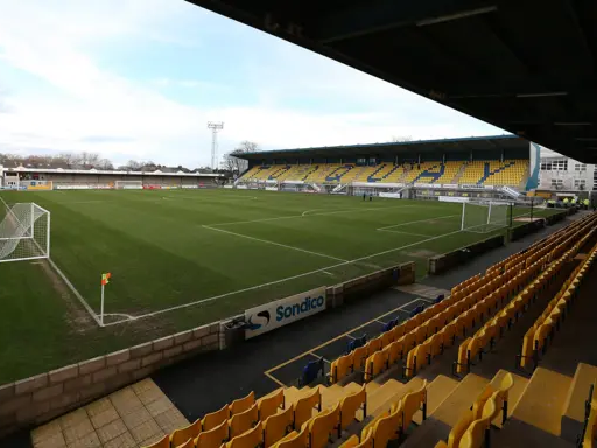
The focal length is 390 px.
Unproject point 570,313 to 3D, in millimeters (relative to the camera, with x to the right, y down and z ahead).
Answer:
(5611, 1840, 7928)

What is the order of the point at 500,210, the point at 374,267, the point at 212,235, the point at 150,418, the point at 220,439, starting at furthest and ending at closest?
the point at 500,210
the point at 212,235
the point at 374,267
the point at 150,418
the point at 220,439

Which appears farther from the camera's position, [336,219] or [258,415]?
[336,219]

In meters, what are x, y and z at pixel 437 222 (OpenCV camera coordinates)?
(12.07, -0.14, 33.37)

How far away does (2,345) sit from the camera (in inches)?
351

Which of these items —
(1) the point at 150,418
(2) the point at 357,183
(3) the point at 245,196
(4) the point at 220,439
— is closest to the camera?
(4) the point at 220,439

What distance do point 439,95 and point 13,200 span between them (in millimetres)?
54269

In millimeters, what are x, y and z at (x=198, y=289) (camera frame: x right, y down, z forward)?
(-3494, 2312, 13526)

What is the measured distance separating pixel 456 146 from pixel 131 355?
6724 cm

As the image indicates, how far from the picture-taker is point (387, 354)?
287 inches

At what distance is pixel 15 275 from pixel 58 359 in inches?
330

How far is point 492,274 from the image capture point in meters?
13.0

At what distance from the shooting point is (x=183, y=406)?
698cm

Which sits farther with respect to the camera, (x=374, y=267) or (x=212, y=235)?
(x=212, y=235)

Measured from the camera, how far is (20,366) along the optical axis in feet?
26.1

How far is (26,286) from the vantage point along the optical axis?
1340 cm

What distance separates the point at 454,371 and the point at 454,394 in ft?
4.39

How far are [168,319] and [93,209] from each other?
31819mm

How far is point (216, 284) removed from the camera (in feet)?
46.8

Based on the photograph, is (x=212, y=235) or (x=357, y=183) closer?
(x=212, y=235)

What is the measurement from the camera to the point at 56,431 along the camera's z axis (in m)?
6.45

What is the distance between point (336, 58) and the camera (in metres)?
7.07

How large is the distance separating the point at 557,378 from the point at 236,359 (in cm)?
613
